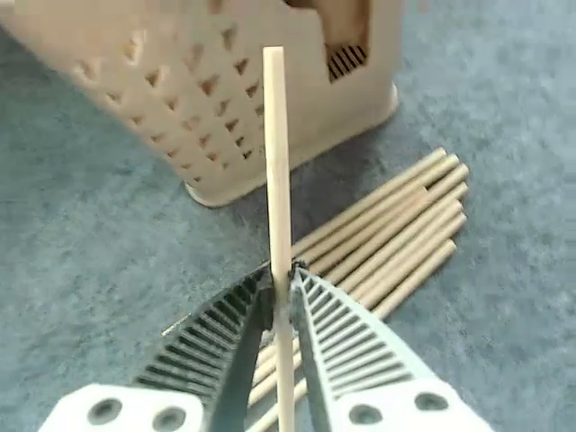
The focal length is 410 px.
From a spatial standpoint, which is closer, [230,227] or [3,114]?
[230,227]

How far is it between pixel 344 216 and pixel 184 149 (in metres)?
0.10

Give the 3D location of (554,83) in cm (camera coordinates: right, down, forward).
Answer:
(16.0, -7.9, 24.4)

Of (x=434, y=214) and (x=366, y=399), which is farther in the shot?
(x=434, y=214)

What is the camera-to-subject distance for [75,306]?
0.25m

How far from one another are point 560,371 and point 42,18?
25.3cm

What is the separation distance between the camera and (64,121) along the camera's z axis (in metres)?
0.29

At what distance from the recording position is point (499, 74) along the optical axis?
0.25m

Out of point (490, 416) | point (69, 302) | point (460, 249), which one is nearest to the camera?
point (490, 416)

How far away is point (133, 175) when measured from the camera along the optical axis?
0.27 meters

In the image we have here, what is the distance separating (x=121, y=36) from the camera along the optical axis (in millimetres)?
125

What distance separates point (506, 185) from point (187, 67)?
18.3cm

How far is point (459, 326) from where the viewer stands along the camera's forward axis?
211 millimetres

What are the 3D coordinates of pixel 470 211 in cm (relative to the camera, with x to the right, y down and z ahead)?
(10.2, -0.2, 22.9)

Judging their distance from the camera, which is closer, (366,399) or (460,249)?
(366,399)

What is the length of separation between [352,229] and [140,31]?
0.15 meters

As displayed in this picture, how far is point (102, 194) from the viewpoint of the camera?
0.27 metres

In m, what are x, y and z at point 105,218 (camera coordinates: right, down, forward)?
(-0.118, 0.002, 0.262)

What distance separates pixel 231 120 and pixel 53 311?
0.17 m

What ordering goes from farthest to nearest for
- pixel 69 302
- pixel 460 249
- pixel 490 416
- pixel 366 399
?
1. pixel 69 302
2. pixel 460 249
3. pixel 490 416
4. pixel 366 399

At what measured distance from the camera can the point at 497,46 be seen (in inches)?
10.10

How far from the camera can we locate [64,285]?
0.823 feet
